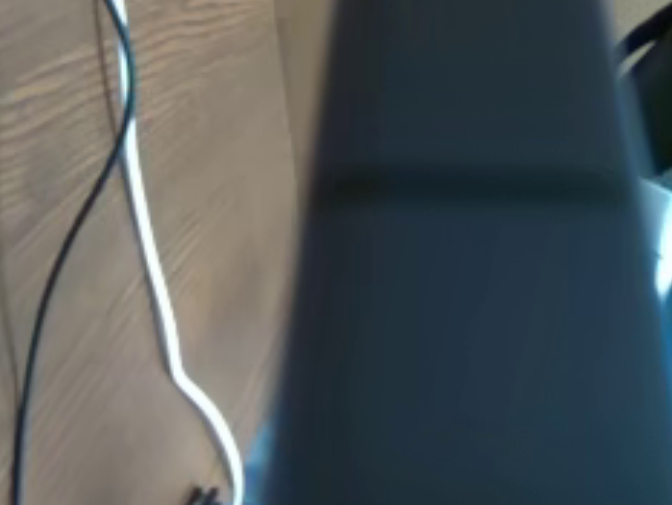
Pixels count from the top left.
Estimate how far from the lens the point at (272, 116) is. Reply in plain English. It's about 97.9 centimeters away.
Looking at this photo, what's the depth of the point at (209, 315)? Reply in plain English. Around 80.0 centimeters.
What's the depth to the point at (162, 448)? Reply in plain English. I'd say 70.9 centimeters.
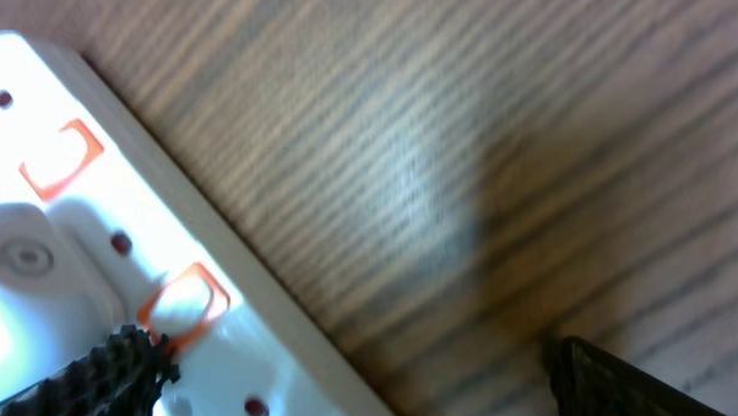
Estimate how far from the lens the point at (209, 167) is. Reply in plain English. It's about 12.2 centimeters away.
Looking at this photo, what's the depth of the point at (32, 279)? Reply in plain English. Around 7.9 centimeters.
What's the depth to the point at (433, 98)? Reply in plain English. I'd say 10.3 centimeters.
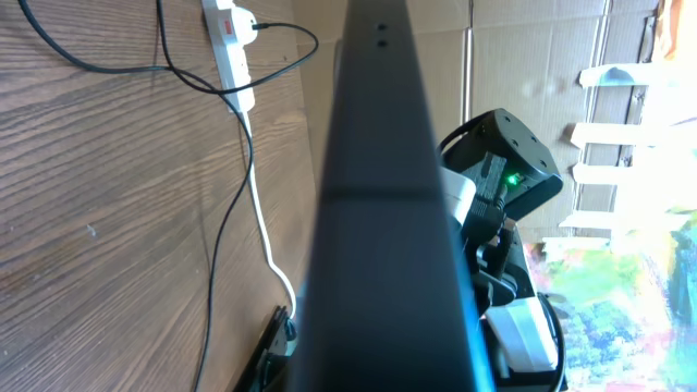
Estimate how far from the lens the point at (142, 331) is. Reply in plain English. It's about 37.6 centimeters away.
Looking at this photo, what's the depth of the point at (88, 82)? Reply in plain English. Around 32.2 centimeters.
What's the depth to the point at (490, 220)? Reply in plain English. I'd say 15.7 centimeters.
